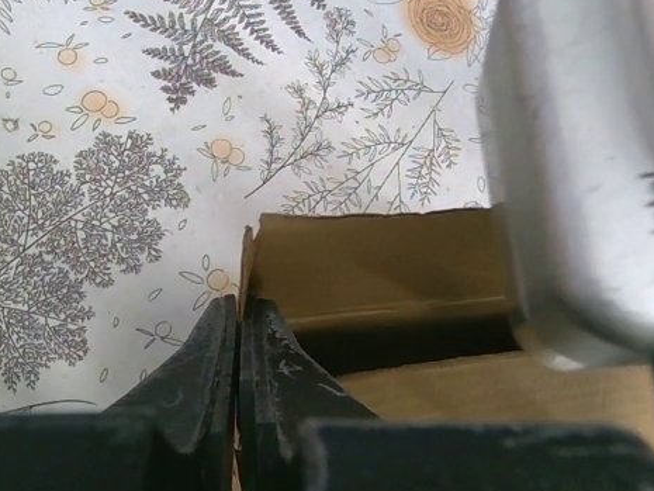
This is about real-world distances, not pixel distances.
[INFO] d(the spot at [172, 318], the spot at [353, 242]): 12.9 cm
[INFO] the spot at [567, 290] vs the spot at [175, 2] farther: the spot at [175, 2]
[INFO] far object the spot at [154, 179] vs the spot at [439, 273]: the spot at [154, 179]
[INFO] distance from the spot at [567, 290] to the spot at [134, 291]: 21.4 cm
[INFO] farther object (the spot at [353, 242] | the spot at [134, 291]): the spot at [134, 291]
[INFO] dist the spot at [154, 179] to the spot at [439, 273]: 14.5 cm
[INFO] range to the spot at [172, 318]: 24.7 cm
